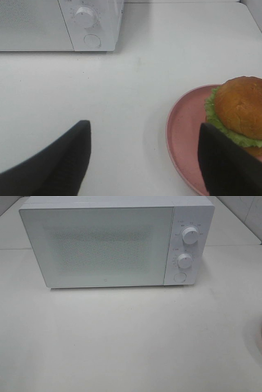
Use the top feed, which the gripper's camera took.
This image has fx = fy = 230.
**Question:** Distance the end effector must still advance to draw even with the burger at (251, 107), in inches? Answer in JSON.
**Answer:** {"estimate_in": 7.0}

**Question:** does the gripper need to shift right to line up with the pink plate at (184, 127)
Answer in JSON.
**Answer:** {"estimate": true}

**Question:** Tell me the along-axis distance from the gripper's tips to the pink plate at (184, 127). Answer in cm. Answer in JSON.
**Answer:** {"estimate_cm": 23.1}

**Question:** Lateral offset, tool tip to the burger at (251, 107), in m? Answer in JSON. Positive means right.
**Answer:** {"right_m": 0.146}

